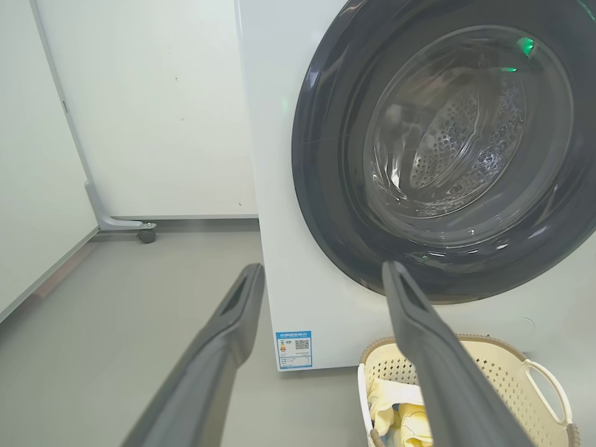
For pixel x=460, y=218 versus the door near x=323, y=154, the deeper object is pixel x=460, y=218.
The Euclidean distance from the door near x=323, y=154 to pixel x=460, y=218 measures 276 millimetres.
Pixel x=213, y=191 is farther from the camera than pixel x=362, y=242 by 712 millimetres.
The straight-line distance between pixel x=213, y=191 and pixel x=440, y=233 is 880 millimetres.
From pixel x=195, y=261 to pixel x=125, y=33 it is 725 millimetres.
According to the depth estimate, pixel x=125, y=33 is 933 millimetres from the camera.
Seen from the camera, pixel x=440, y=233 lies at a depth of 503 millimetres.
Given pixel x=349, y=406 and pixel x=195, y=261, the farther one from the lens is pixel x=195, y=261.
